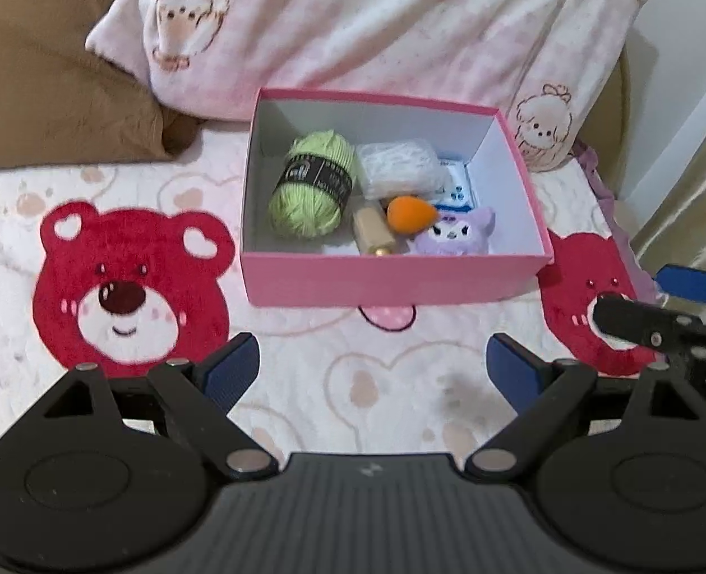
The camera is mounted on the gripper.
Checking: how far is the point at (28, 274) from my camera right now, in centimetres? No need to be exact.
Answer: 36 centimetres.
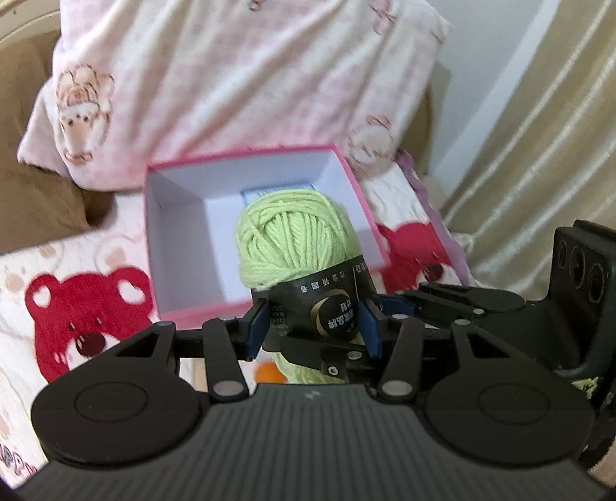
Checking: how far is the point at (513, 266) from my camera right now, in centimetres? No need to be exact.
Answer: 67 centimetres.
